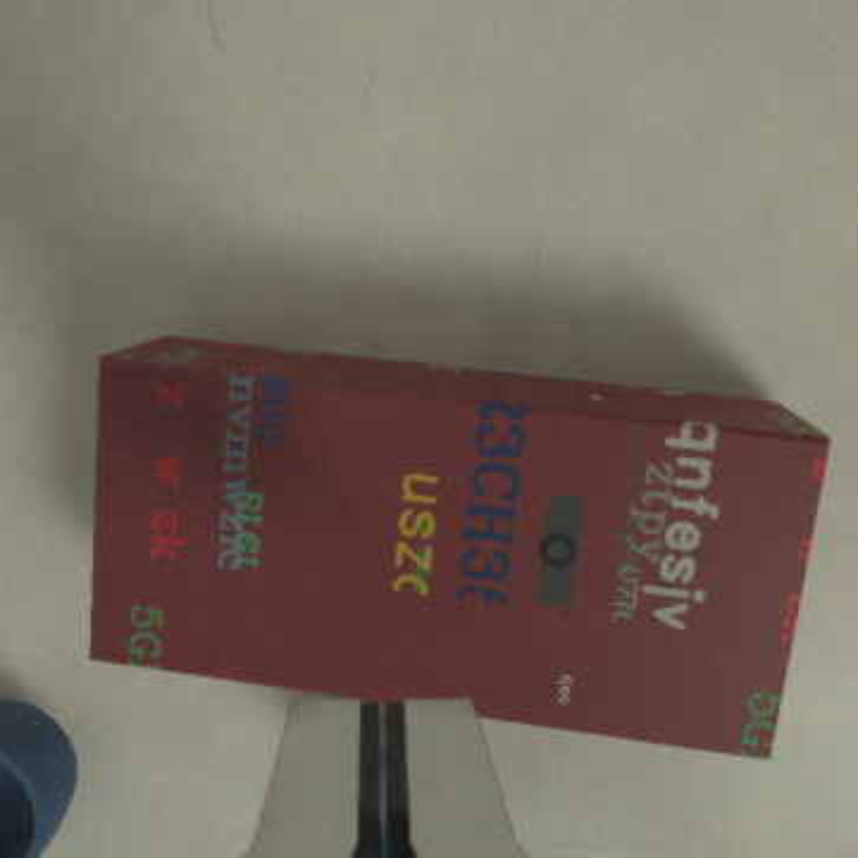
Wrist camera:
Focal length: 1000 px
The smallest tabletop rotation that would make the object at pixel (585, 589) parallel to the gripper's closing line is 6°.
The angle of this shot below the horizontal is 78°.
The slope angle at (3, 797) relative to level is 0°.
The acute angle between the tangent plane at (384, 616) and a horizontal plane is 0°.
